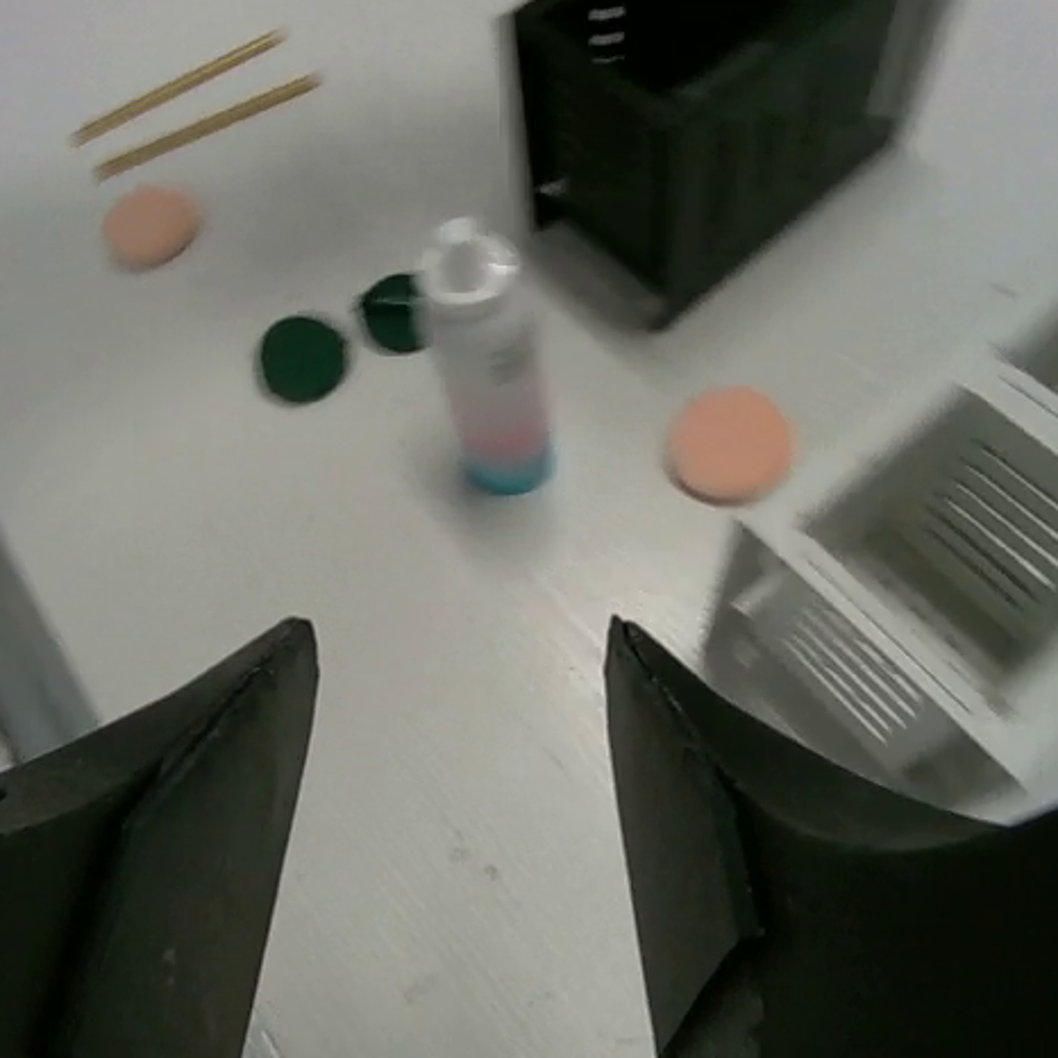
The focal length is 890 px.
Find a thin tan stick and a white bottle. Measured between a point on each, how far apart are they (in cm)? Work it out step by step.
Thin tan stick: pixel (266, 42), depth ≈ 60.9 cm
White bottle: pixel (475, 312), depth ≈ 32.9 cm
Offset in the image plane ≈ 30.2 cm
Depth offset = 60.9 - 32.9 = 28.0 cm
Straight-line distance = √(offset in the image plane² + depth offset²) = √(30.2² + 28.0²) = 41.2 cm
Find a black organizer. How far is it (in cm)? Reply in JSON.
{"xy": [691, 114], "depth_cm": 37.3}
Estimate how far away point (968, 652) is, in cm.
35.3
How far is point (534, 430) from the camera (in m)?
0.400
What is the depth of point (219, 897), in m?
0.098
